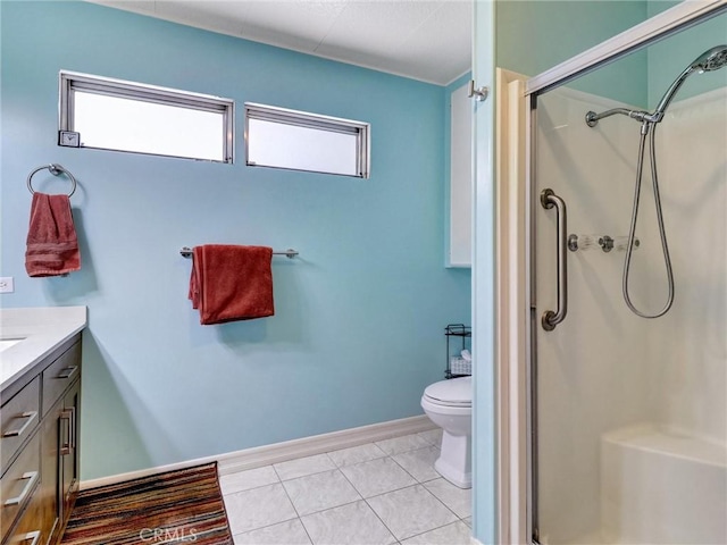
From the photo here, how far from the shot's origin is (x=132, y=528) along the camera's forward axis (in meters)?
1.69

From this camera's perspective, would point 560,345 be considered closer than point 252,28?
Yes

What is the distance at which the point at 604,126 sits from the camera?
64.9 inches

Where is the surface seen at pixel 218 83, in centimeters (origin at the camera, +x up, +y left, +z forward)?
(103, 79, 214)

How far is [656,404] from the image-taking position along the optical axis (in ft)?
6.02

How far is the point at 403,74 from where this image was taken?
8.48ft

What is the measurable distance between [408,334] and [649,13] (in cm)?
216

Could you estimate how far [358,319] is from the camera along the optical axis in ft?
8.22

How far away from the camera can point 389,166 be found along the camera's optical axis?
2.57m

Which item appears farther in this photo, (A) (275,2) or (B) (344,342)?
(B) (344,342)

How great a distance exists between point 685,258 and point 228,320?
7.26 ft

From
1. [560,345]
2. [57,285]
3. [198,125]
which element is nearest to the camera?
[560,345]

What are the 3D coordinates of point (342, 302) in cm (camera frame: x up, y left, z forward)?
(-19, 13, 246)

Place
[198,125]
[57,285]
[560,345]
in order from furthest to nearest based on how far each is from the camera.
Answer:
[198,125]
[57,285]
[560,345]

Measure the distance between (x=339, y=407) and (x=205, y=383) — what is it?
81 centimetres

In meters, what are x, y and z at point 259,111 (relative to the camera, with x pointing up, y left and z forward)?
(0.93, 0.60, 2.29)

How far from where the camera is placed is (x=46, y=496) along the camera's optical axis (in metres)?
1.32

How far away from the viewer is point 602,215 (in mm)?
1661

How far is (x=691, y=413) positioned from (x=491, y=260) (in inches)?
48.3

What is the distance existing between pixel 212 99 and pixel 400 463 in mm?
2287

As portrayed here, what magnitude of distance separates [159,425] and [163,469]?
23 cm

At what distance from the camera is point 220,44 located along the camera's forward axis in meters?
2.13
